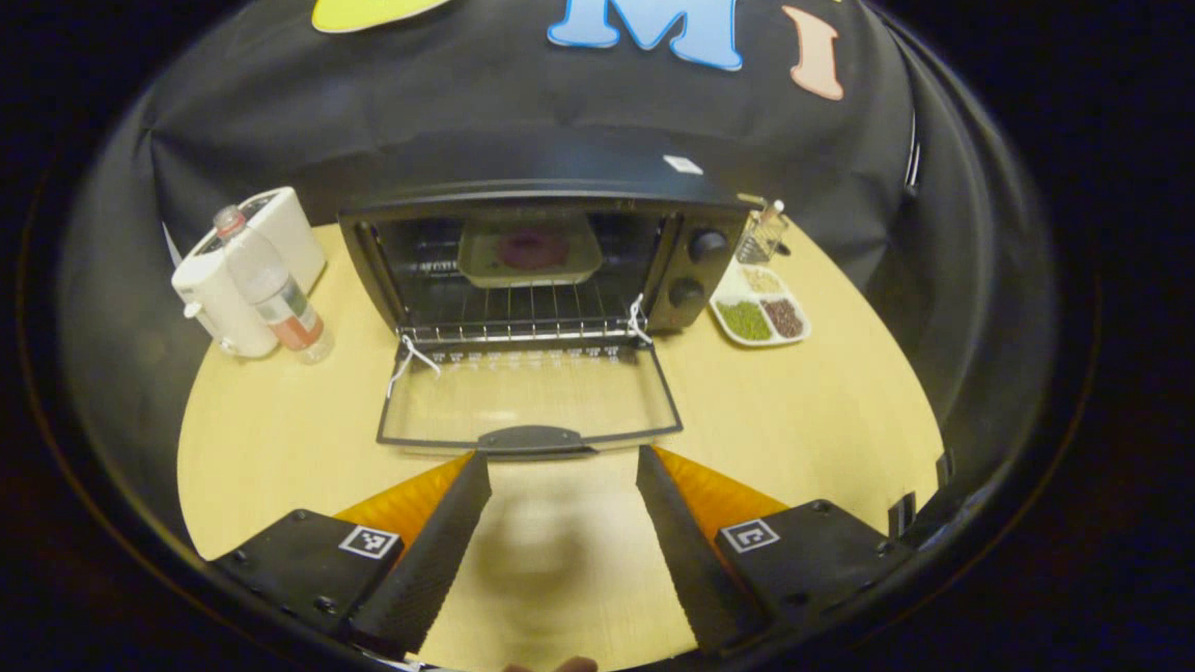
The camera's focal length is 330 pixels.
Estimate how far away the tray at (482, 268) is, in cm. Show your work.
True size ~ 17.0 cm
Edges: (459, 255), (599, 248)
Size in the image = sqrt((599 - 459)**2 + (255 - 248)**2) = 140 px
Distance from the camera = focal length * true size / size in the image = 330 * 17.0 / 140 = 40.1 cm
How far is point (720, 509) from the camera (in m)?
0.08
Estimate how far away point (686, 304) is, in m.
0.32
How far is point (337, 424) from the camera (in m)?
0.28
